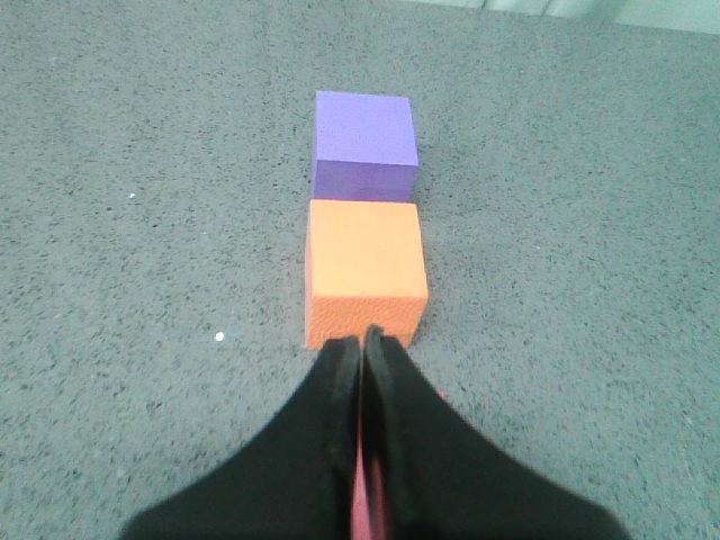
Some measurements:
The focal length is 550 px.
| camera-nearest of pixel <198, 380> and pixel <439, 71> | pixel <198, 380> |
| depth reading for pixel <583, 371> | 33.0cm |
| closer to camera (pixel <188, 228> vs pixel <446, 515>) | pixel <446, 515> |
